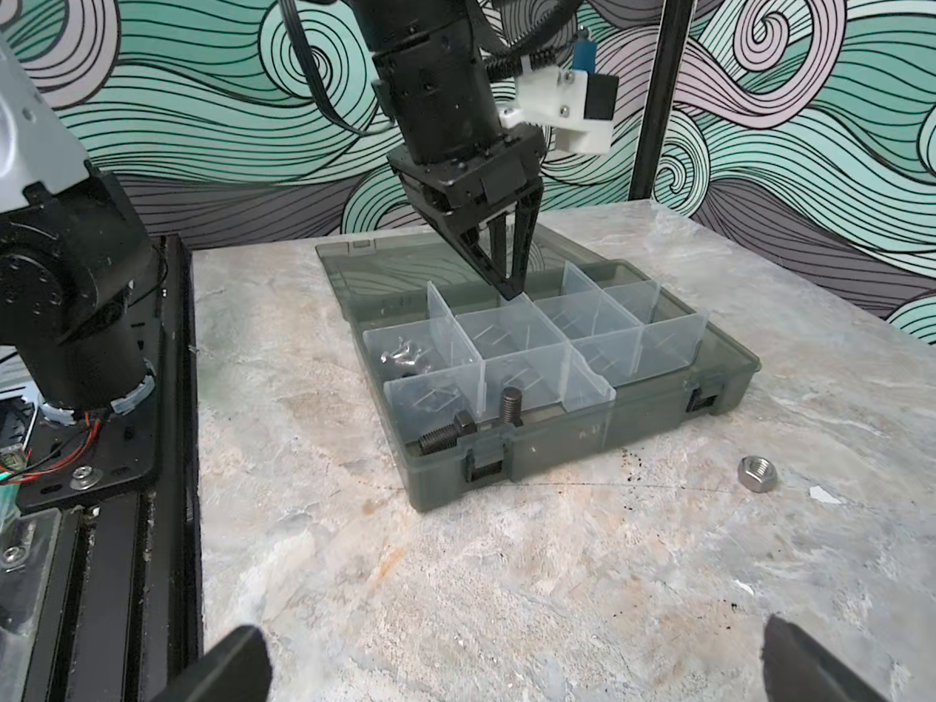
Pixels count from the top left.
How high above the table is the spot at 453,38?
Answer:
Relative to the table, the height of the spot at 453,38 is 24.4 centimeters.
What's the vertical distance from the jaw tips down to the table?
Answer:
The tool tip's height over the table is 17.0 centimeters.
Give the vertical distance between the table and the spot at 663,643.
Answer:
Measured up from the table, the spot at 663,643 is at 0.0 centimeters.
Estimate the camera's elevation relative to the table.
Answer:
The lens's height over the table is 26.5 centimeters.
